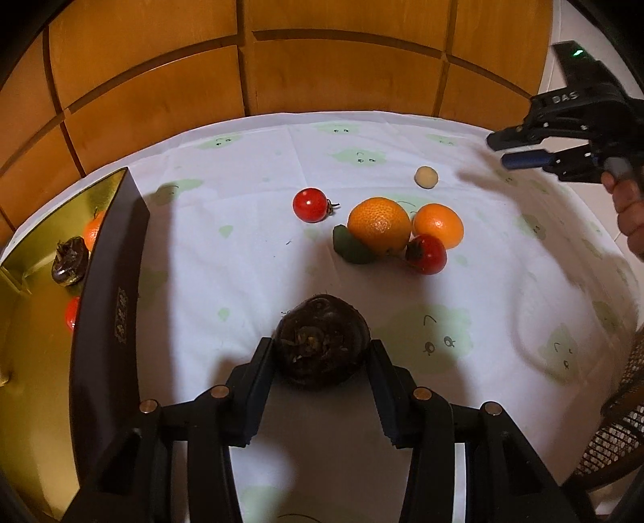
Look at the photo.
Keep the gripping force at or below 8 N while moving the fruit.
Operator: how far the small tan fruit near (427,177) from the red tomato near (427,254)
Use millimeters. No need to be exact. Format: JSON
Robot: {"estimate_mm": 124}
Operator: Depth comparison between the surface at (303,108) and the red tomato near (427,254): which is farther? Format: JSON
Robot: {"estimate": "surface at (303,108)"}
Operator: What is the Euclidean distance between the cherry tomato near (310,204) and the dark brown round fruit near (322,334)? Use millimeters. No need to be exact. Format: JSON
Robot: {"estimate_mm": 103}
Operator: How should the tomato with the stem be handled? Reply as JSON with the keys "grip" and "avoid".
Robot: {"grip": "gentle, around the sides", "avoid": "squeezing hard or pulling on the stem"}
Operator: Verify: the small tan fruit near (427,177) has smaller depth from the camera than the dark brown round fruit near (322,334). Format: JSON
Robot: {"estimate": false}
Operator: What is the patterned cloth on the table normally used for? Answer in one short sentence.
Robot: It is used to cover and protect a table.
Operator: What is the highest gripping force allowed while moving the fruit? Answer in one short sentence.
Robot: The highest gripping force allowed is 8 N.
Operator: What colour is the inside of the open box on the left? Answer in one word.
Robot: Gold
